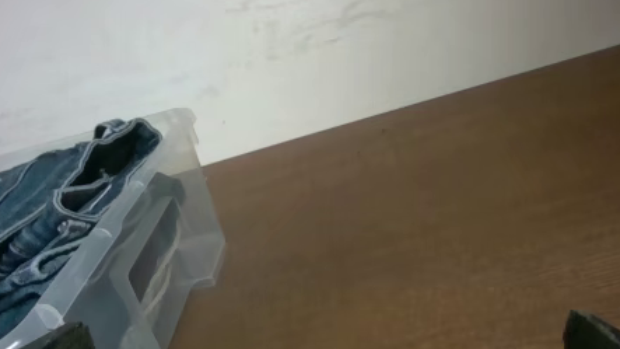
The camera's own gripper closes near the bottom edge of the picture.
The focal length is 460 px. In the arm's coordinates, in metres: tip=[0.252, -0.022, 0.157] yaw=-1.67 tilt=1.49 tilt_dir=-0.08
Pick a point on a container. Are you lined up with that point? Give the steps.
Container: pixel (168, 229)
Spot straight below the gripper: below the image
Offset right in the image ≈ -0.145 m
Offset up in the image ≈ 0.230 m
Image right, in the arm's axes = (cos(yaw), sin(yaw)) = (cos(-1.67), sin(-1.67)) = (-0.099, -0.995)
Image up, in the arm's axes = (-sin(yaw), cos(yaw)) = (0.995, -0.099)
Move = offset right · image right + offset up · image up = -0.145 · (-0.099, -0.995) + 0.230 · (0.995, -0.099) = (0.243, 0.122) m
Goal = tip + move = (0.252, -0.022) + (0.243, 0.122) = (0.495, 0.100) m
Length of the move = √(0.243² + 0.122²) = 0.272 m
Lined up (within 0.02 m)? 0.272 ≥ 0.02, so no
